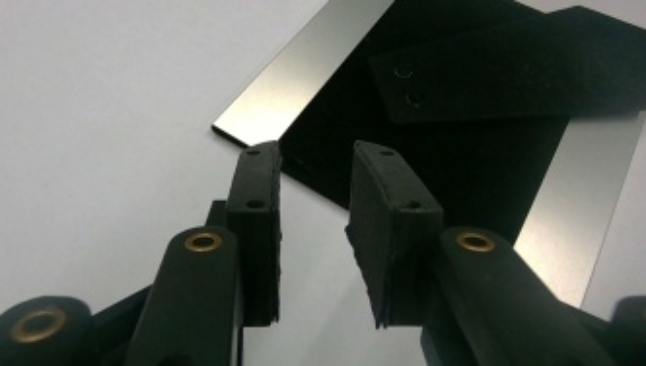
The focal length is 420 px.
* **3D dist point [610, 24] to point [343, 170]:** 0.157m
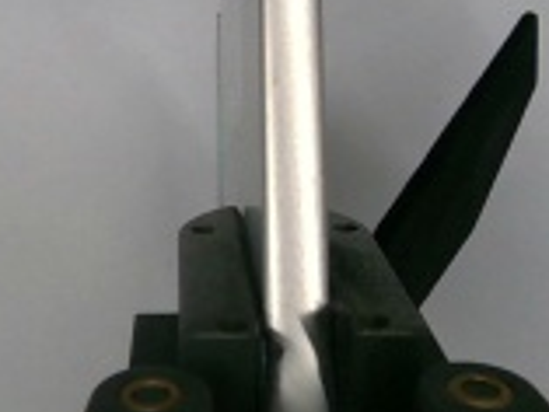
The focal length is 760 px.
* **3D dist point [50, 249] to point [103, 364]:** 0.045m
